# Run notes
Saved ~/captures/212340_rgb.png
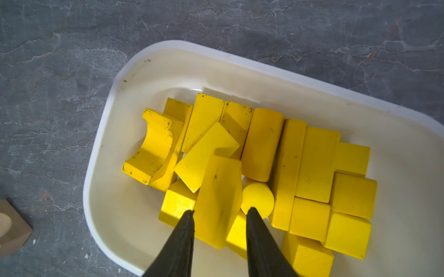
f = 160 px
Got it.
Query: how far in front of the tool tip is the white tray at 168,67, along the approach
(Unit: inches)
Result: approximately 3.4 inches
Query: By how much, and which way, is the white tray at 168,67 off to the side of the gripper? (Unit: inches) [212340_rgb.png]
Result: left by 1.8 inches
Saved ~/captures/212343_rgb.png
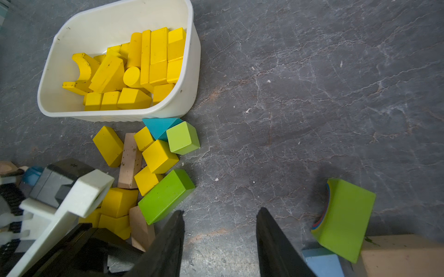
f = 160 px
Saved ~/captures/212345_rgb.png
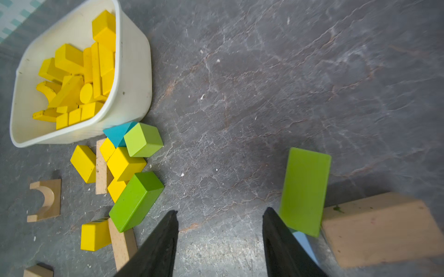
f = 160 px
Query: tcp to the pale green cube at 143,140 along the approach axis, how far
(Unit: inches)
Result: approximately 3.9 inches
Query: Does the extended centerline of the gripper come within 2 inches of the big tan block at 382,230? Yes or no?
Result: no
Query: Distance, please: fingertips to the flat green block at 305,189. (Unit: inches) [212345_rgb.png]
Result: approximately 2.9 inches
